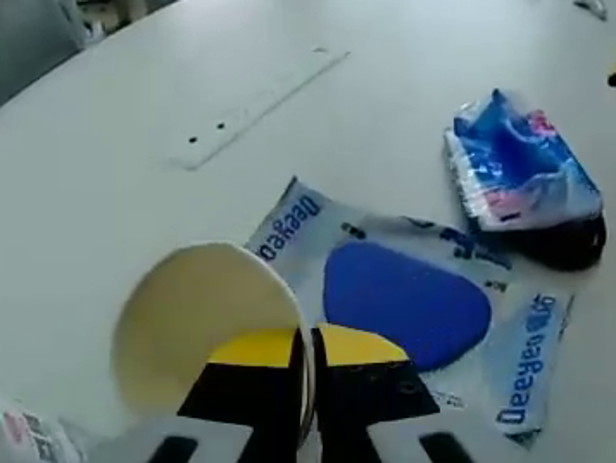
1. The surface at x=328, y=277 and the surface at x=99, y=239: which of them is farther from the lens?
The surface at x=99, y=239
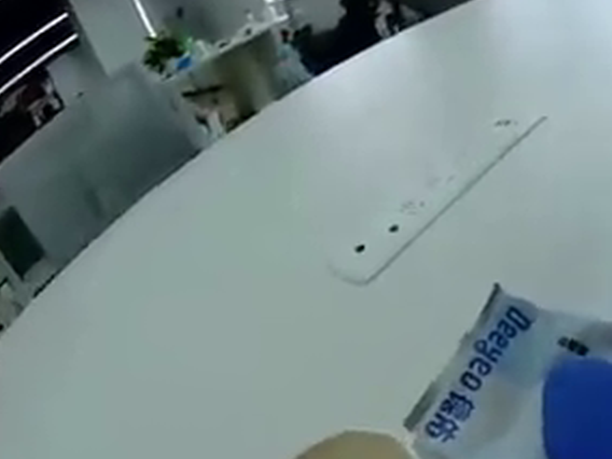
2. The surface at x=291, y=102 and the surface at x=175, y=235: which of them is farther from the lens?
The surface at x=291, y=102
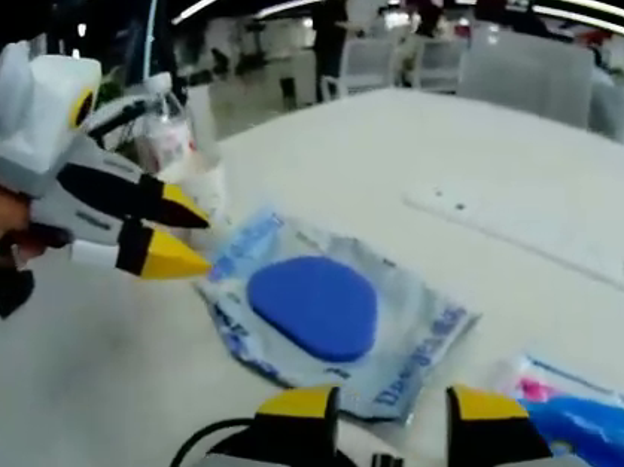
3. The surface at x=204, y=57 and the surface at x=584, y=310: which of them is farther from the lens?
The surface at x=204, y=57
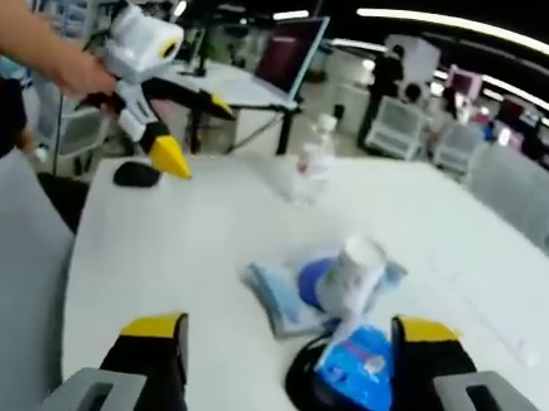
4. The surface at x=283, y=270 and the surface at x=420, y=342: which of them is farther from the lens?
The surface at x=283, y=270
